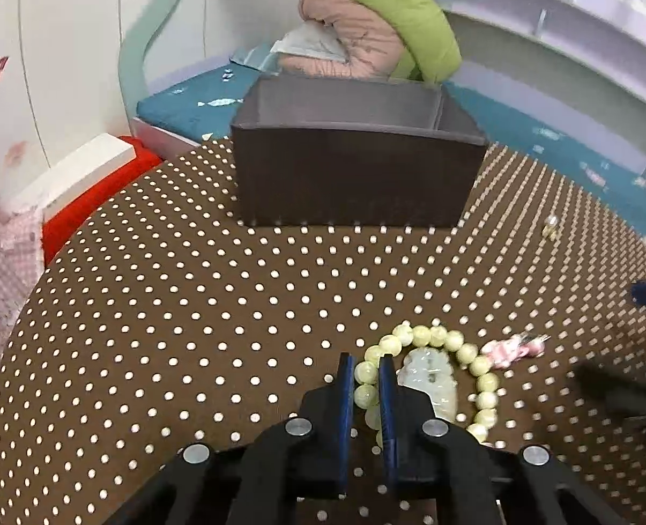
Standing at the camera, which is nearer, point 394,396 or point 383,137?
point 394,396

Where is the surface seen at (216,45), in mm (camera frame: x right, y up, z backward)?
(-519, 987, -1214)

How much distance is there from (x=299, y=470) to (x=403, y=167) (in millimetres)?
157

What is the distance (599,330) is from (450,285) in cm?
11.1

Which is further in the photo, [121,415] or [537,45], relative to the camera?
[537,45]

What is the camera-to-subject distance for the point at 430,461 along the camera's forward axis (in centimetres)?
6.1

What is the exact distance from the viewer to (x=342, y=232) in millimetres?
200

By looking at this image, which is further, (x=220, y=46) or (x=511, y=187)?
(x=220, y=46)

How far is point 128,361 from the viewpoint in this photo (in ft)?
0.450

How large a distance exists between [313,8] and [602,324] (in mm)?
1389

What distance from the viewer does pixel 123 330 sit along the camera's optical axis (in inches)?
5.90

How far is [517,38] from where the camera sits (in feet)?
3.385

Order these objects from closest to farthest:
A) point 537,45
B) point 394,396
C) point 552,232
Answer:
point 394,396 < point 552,232 < point 537,45

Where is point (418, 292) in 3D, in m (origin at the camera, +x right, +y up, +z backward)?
(0.051, -0.016, -0.171)

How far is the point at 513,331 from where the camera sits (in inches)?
6.08

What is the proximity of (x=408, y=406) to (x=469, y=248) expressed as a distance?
0.144m

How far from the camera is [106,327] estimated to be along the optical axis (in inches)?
5.86

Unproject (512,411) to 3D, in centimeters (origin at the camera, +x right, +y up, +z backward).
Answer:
(8.8, -7.0, -12.4)

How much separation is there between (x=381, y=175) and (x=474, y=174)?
0.186 ft

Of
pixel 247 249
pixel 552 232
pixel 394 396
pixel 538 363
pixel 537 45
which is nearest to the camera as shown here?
pixel 394 396

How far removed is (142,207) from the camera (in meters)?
0.214

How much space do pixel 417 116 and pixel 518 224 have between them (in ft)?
0.381

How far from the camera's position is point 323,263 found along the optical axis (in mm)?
184
